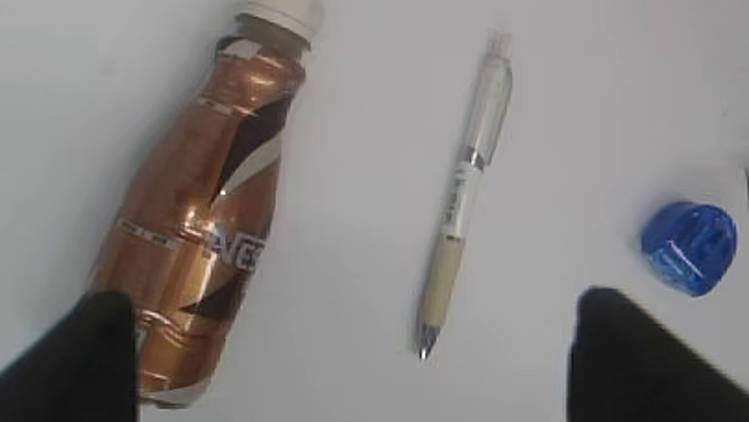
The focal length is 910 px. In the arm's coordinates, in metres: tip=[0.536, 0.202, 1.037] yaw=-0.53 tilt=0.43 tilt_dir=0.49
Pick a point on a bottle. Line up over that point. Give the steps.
Bottle: pixel (185, 239)
Spot straight below the gripper: (205, 200)
Offset right in the image ~ -0.007 m
Offset up in the image ~ -0.013 m
Image right, in the arm's axes = (cos(yaw), sin(yaw)) = (cos(-0.53), sin(-0.53)) = (0.863, -0.506)
Image up, in the arm's axes = (-sin(yaw), cos(yaw)) = (0.506, 0.863)
Move = offset right * image right + offset up * image up = -0.007 * (0.863, -0.506) + (-0.013) * (0.506, 0.863) = (-0.013, -0.008) m
New position = tip + move = (0.536, 0.202) + (-0.013, -0.008) = (0.523, 0.194) m
Length of the move = sqrt((-0.013)**2 + (-0.008)**2) = 0.015 m
Lined up already (within 0.02 m)? 0.015 < 0.02, so yes
